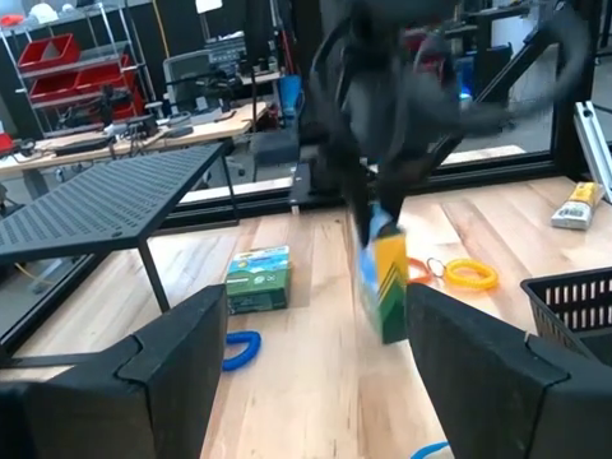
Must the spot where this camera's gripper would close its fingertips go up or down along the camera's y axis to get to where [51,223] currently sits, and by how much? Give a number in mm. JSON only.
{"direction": "up", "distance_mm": 26}

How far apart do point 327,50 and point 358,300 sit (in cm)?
25.5

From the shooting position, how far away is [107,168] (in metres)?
0.595

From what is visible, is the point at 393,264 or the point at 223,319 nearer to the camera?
the point at 223,319

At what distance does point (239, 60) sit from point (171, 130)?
128.1 centimetres

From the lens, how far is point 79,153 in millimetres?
1909

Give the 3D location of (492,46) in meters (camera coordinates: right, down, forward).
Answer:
(1.581, -1.555, 3.601)

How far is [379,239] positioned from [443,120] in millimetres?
98

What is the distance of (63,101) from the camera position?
3.718 meters

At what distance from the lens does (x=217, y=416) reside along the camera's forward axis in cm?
33.0

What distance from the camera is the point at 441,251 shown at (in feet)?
1.655

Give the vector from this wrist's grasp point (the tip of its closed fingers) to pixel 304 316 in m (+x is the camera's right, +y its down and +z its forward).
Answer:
(-0.006, 0.071, 0.321)

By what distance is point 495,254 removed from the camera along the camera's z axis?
48.1cm

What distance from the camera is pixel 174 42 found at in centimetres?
364.3

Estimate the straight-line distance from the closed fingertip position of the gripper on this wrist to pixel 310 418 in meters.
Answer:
0.240

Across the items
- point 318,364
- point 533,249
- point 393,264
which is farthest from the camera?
point 533,249

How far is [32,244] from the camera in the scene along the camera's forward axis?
367 mm

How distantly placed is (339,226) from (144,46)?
376.6 centimetres

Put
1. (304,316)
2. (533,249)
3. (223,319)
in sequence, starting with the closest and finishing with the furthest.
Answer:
(223,319) → (304,316) → (533,249)

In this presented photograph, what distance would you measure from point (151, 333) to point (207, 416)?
0.085 ft

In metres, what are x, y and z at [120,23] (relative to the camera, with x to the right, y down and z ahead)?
(-1.677, -1.858, 3.619)

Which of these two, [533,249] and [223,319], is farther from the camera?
[533,249]

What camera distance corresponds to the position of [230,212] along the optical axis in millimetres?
696

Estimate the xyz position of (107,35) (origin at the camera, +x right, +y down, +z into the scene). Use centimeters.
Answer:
(-181.9, -178.1, 366.6)

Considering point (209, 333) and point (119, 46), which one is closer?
point (209, 333)

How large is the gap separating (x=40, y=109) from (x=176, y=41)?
148.1cm

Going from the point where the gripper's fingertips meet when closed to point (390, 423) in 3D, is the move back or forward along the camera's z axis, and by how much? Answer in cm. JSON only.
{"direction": "forward", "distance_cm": 19.1}
